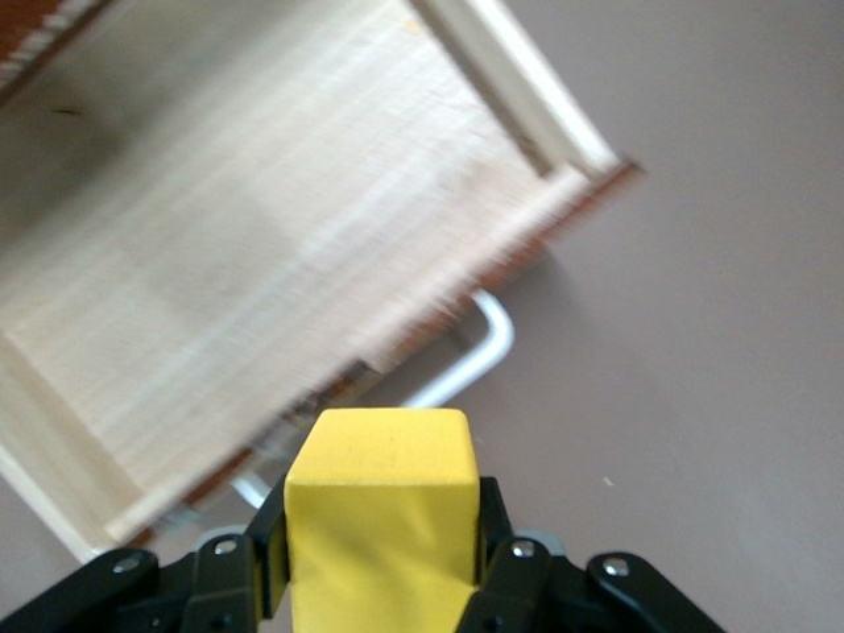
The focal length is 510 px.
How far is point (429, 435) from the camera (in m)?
0.154
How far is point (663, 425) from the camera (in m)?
0.387
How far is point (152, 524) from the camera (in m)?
0.270
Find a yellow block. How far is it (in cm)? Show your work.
Position in the image: (383, 493)
Edges: (288, 520), (476, 520)
Size in the image = 476 − 288 = 188 px
Actual size ≈ 4.8 cm
Distance = focal length × actual size / size in the image = 510 × 4.8 / 188 = 13.0 cm
